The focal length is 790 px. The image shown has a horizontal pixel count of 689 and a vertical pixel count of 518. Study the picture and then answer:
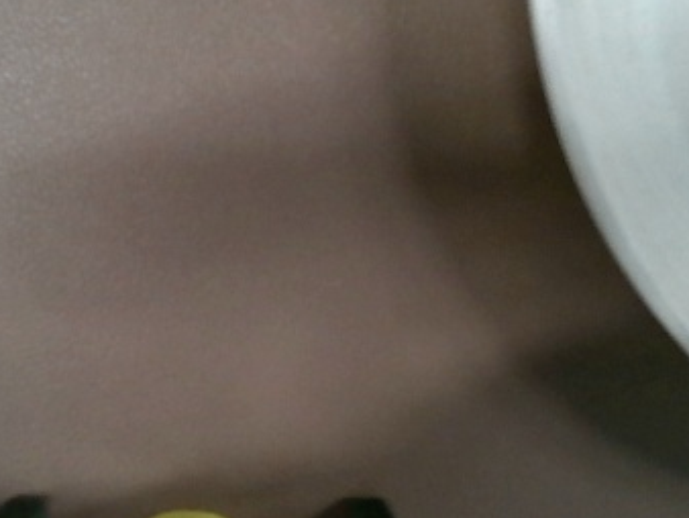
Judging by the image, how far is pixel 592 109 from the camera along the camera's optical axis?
0.402 ft

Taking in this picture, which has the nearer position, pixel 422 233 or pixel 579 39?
pixel 579 39

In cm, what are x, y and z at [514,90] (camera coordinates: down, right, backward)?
(-3.0, 3.0, -14.3)

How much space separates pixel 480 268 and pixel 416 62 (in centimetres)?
3.9

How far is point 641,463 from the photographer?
0.519ft

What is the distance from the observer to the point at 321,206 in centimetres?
14.2

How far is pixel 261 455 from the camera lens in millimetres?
148

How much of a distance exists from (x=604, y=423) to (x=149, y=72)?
0.11 metres

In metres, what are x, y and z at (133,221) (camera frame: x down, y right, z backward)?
(-0.007, -0.038, -0.137)

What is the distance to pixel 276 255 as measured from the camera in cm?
14.2

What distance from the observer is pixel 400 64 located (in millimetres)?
139

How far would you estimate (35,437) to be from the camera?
0.14m

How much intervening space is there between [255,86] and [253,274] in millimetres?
33

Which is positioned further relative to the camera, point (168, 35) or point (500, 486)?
point (500, 486)

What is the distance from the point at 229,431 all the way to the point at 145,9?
7.7cm

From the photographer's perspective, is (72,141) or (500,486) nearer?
(72,141)

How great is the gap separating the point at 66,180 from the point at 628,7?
10.0cm

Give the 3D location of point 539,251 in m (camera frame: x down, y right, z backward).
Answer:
(-0.001, 0.035, -0.148)

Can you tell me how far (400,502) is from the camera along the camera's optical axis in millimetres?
153

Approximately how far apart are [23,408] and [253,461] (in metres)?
0.04

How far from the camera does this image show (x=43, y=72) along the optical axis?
131 mm
